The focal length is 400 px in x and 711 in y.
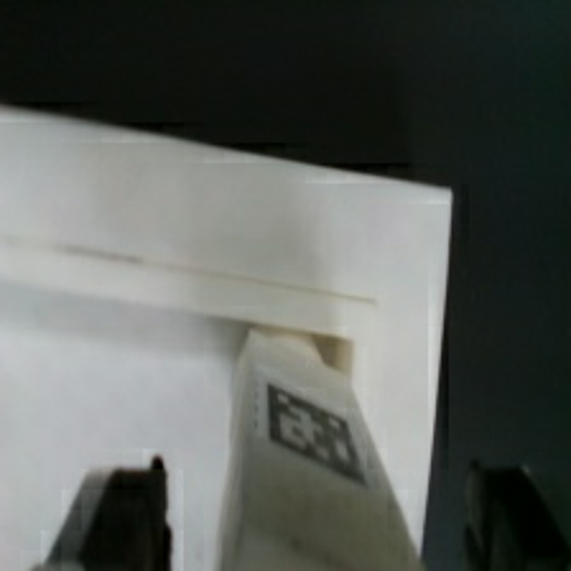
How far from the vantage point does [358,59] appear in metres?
0.139

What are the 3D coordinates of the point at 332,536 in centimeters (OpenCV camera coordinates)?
(0.7, 2.4, 6.7)

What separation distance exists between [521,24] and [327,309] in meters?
0.093

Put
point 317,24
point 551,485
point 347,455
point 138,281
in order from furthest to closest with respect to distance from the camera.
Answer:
point 551,485
point 317,24
point 138,281
point 347,455

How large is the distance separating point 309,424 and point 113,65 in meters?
0.096

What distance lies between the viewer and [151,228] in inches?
4.41

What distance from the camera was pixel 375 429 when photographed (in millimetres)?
122

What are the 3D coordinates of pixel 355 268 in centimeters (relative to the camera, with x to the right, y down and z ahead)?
(1.9, -0.2, 11.7)

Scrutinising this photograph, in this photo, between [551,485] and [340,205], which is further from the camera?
[551,485]

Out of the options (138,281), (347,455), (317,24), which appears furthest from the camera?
(317,24)

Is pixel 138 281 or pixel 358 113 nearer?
pixel 138 281

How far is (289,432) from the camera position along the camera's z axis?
8.6 cm

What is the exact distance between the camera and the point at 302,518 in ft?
0.221

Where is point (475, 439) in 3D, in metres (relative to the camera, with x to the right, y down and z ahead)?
(0.071, 0.034, 0.155)

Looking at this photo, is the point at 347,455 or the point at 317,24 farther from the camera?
the point at 317,24

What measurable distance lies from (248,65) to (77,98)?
57 millimetres

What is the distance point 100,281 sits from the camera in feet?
0.368

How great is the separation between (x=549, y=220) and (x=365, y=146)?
7.1 cm

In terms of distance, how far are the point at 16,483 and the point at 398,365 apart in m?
0.132

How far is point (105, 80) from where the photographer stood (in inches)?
5.27

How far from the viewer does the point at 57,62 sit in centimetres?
13.2

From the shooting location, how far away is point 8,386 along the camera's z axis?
13.8cm
